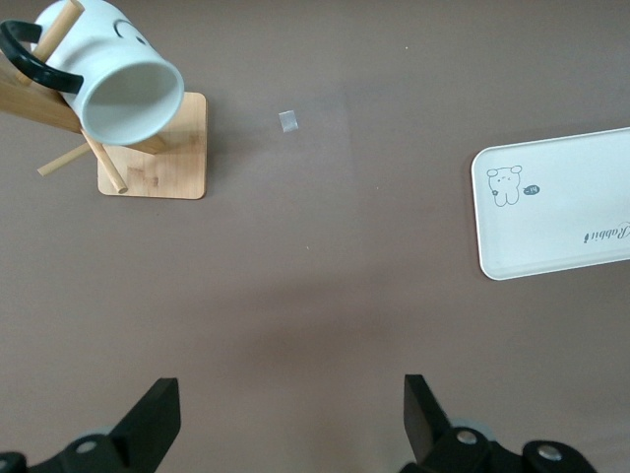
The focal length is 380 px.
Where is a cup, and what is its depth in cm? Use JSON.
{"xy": [123, 93], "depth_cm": 29.9}
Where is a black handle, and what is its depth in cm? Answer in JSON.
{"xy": [16, 32], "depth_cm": 26.1}
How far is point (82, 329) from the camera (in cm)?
61.2
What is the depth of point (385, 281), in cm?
63.1
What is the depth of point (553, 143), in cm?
61.8
